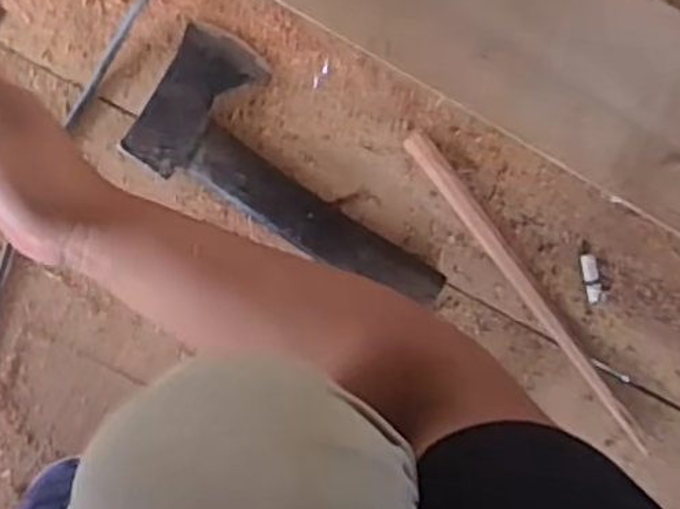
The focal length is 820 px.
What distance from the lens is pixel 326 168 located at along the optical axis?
62.7 cm

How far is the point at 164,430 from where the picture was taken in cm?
29.1

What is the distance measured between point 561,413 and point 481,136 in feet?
0.754

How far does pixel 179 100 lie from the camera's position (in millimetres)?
593

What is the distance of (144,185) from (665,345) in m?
0.423

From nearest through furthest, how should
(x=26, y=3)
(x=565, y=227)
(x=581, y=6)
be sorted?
1. (x=581, y=6)
2. (x=26, y=3)
3. (x=565, y=227)

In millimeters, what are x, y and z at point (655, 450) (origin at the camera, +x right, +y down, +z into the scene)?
(246, 152, 691)

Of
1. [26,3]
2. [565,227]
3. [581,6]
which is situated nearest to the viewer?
[581,6]

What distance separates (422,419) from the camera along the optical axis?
1.366ft

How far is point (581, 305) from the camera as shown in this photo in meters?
0.662

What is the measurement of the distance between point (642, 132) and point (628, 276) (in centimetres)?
14.5

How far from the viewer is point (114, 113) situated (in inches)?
24.10

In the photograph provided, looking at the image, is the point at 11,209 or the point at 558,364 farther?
the point at 558,364

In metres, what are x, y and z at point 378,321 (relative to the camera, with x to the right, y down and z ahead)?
(0.020, 0.036, 0.459)

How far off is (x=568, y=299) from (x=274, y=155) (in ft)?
0.832

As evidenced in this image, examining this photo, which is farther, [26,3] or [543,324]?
[543,324]

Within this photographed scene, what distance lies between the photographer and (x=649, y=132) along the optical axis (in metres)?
0.550

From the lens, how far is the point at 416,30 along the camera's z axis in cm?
53.0

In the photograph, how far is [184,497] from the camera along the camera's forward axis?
11.24 inches

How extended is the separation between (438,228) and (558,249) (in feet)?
0.309

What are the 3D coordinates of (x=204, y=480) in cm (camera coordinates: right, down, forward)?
(-4.7, 7.7, 28.8)

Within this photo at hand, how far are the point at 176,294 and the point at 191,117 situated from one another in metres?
0.186

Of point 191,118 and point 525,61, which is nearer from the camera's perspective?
point 525,61
